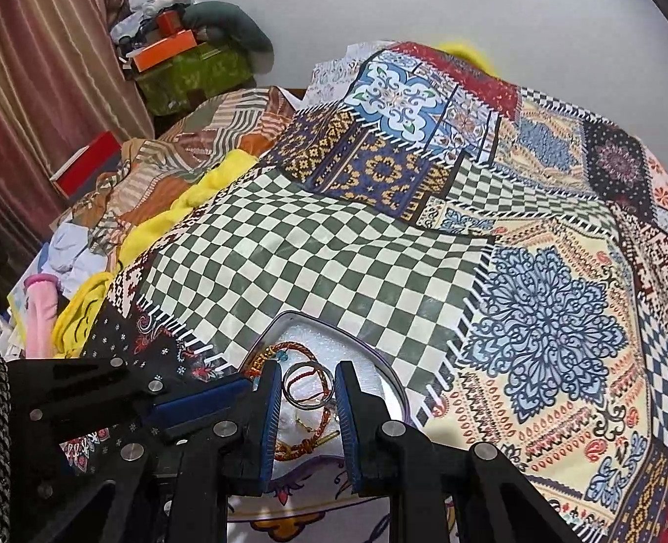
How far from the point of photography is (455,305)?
188mm

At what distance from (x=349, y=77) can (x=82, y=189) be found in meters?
0.953

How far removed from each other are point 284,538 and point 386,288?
0.558ft

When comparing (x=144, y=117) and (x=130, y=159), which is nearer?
(x=130, y=159)

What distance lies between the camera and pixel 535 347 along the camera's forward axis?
0.161 m

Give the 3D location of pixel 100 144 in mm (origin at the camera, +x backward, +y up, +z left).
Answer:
(-770, 477, 803)

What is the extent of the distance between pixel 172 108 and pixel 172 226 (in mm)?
1317

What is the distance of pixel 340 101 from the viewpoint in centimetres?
36.0

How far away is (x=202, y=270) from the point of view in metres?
0.232

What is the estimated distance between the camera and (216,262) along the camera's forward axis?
0.231 m

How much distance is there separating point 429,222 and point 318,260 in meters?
0.121

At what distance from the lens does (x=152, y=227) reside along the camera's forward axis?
34.0 cm

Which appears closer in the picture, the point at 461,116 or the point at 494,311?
the point at 494,311

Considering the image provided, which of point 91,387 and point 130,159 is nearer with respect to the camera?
point 91,387

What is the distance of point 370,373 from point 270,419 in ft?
0.309

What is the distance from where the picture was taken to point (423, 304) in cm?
19.4

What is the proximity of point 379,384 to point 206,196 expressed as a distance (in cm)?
33.2

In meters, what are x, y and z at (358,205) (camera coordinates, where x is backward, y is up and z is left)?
(-0.285, 0.063, -0.024)

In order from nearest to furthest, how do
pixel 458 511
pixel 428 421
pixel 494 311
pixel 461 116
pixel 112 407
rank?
1. pixel 458 511
2. pixel 112 407
3. pixel 428 421
4. pixel 494 311
5. pixel 461 116

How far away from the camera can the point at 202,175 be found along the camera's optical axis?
0.680 metres

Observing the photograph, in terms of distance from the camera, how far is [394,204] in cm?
29.9

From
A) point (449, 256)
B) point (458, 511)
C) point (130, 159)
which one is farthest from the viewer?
point (130, 159)

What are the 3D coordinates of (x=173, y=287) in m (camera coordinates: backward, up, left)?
(-0.236, -0.012, 0.137)
